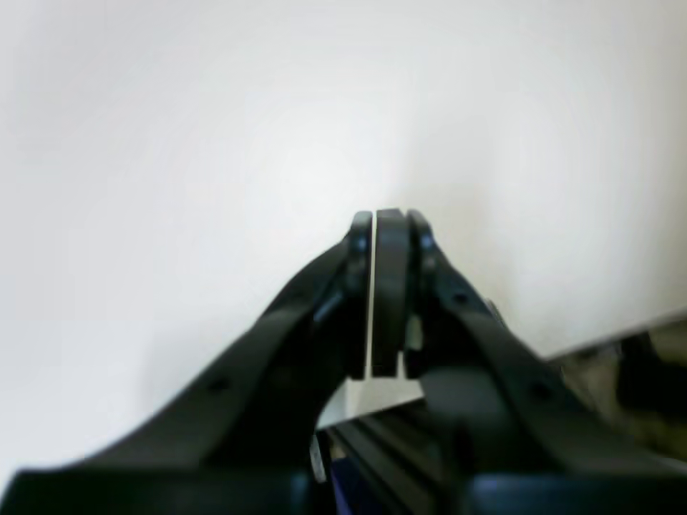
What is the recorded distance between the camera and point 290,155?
154 millimetres

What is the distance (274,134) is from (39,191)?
7.5 centimetres

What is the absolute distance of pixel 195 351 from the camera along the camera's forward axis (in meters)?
0.140

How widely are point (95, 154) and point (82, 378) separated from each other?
2.80 inches

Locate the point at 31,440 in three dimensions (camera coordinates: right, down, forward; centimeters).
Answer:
(-9.2, 5.5, 12.6)

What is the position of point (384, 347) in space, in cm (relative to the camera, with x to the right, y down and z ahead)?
(1.0, 2.2, 9.5)

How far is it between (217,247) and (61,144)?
2.19 inches

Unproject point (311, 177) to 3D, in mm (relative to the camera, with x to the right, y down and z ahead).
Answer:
(-12, -32, 156)

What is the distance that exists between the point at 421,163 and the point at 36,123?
0.443ft

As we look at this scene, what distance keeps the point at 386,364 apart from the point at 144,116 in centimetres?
11.6

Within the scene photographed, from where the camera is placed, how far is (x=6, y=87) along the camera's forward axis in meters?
0.130

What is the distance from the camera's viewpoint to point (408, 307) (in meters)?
0.095

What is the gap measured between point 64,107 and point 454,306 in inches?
5.38

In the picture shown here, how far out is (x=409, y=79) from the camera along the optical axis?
0.173 metres

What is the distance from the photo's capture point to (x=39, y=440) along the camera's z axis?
126 mm

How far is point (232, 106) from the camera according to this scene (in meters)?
0.149

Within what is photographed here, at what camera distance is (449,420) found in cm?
7.8

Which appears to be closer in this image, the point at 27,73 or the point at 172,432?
the point at 172,432

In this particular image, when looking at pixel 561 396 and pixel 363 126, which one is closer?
pixel 561 396

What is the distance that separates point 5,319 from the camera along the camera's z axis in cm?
12.6

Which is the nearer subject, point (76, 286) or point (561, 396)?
point (561, 396)
